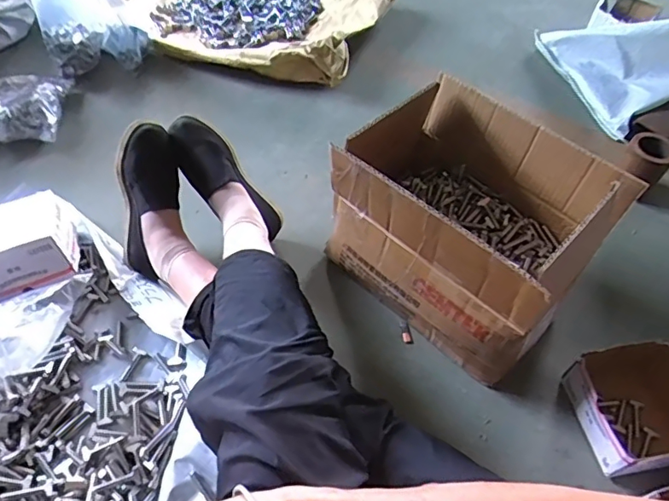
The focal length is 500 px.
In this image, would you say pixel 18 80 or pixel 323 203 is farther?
pixel 18 80

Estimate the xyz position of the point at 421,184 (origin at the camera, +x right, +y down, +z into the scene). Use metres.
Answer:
(0.143, -0.108, 0.815)

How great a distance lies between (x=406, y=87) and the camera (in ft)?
3.783

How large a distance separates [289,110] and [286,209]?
0.916 ft

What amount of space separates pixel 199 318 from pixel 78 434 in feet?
0.746

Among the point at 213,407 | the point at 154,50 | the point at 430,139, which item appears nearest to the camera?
the point at 213,407

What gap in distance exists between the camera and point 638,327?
84.5 centimetres

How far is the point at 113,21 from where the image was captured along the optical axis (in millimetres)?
1142

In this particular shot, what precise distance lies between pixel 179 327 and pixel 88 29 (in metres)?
0.824

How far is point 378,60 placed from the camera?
109.6 centimetres

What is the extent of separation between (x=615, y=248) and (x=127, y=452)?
853mm

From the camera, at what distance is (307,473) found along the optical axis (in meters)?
0.399

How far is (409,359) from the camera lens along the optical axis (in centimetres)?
76.3

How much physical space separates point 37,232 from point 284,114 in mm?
559

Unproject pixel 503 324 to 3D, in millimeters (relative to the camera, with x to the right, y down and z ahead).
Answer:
(213, 93, 630)

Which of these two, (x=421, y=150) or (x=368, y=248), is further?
(x=421, y=150)

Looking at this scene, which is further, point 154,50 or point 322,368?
point 154,50

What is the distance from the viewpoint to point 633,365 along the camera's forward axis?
70.6 cm

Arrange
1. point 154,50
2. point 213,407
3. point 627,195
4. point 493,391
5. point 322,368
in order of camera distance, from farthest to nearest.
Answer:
point 154,50
point 493,391
point 627,195
point 322,368
point 213,407

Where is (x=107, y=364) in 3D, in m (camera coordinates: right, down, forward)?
(-0.340, 0.171, 0.747)

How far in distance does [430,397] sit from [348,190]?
0.326m

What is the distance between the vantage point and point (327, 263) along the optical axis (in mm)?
854

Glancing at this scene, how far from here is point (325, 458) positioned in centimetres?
42.5
